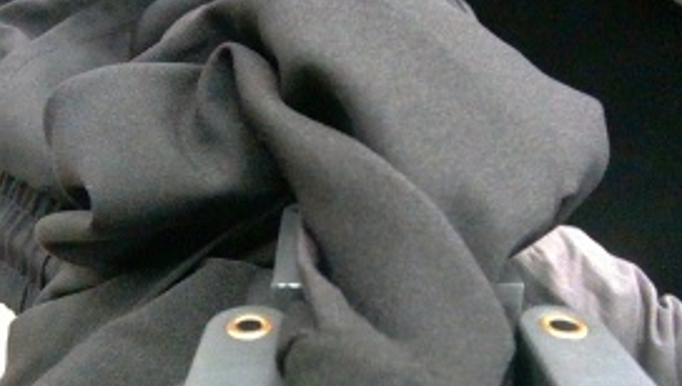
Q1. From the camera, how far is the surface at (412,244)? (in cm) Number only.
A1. 7.8

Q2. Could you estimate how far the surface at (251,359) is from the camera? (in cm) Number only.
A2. 6.9

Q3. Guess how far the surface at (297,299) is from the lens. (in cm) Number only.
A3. 8.5

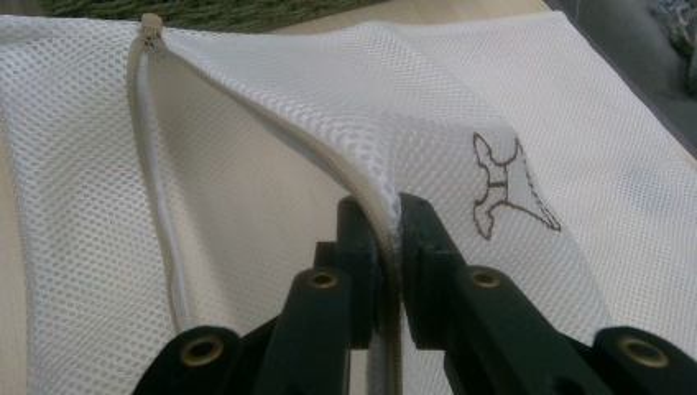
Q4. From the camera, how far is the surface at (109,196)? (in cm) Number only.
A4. 20.7

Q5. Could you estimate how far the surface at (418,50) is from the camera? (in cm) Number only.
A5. 30.0

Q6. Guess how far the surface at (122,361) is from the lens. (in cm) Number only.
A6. 17.7

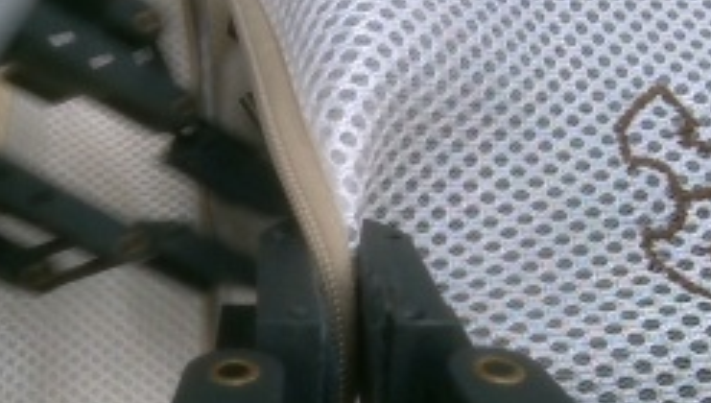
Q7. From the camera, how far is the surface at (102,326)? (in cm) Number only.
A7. 18.4

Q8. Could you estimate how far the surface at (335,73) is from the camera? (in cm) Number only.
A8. 12.5

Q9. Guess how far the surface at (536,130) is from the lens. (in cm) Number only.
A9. 16.9

